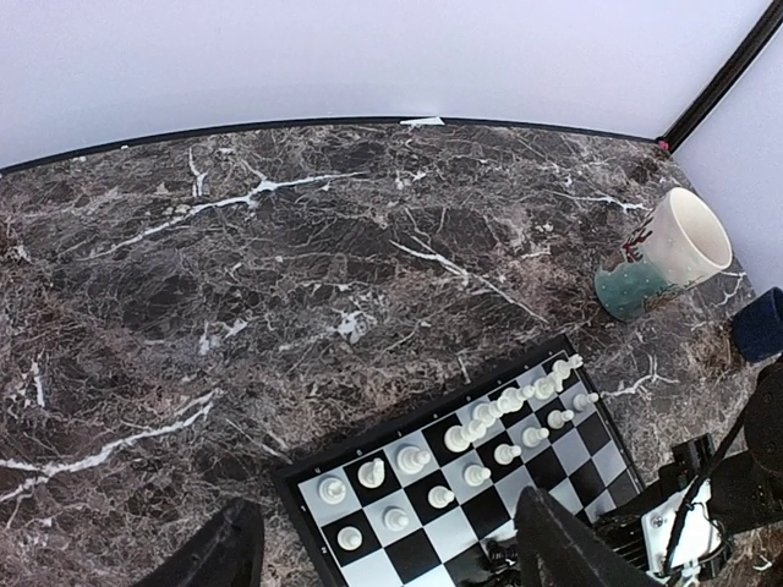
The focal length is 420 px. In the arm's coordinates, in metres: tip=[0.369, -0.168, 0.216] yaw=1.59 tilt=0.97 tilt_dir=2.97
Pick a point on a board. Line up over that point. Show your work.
Board: pixel (582, 465)
Spot straight below the gripper: (318, 516)
Offset right in the image: about 0.217 m
Offset up in the image: about 0.028 m
Image right, in the arm's axes = (cos(yaw), sin(yaw)) = (cos(1.59), sin(1.59)) = (-0.019, 1.000)
Image up, in the arm's axes = (-sin(yaw), cos(yaw)) = (-1.000, -0.019)
Move = offset right * image right + offset up * image up = 0.217 * (-0.019, 1.000) + 0.028 * (-1.000, -0.019) = (-0.032, 0.216) m
Target = tip + move = (0.369, -0.168) + (-0.032, 0.216) = (0.337, 0.048) m
Length of the move = sqrt((-0.032)^2 + 0.216^2) = 0.218 m
Already lined up (within 0.02 m)? 0.218 >= 0.02, so no
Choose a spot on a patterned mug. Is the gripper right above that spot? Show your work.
Patterned mug: pixel (680, 245)
Spot straight below the gripper: (318, 516)
Offset right in the image: about 0.285 m
Offset up in the image: about 0.186 m
Image right, in the arm's axes = (cos(yaw), sin(yaw)) = (cos(1.59), sin(1.59)) = (-0.019, 1.000)
Image up, in the arm's axes = (-sin(yaw), cos(yaw)) = (-1.000, -0.019)
Move = offset right * image right + offset up * image up = 0.285 * (-0.019, 1.000) + 0.186 * (-1.000, -0.019) = (-0.191, 0.281) m
Target = tip + move = (0.369, -0.168) + (-0.191, 0.281) = (0.178, 0.113) m
Length of the move = sqrt((-0.191)^2 + 0.281^2) = 0.340 m
Lined up (within 0.02 m)? 0.340 >= 0.02, so no
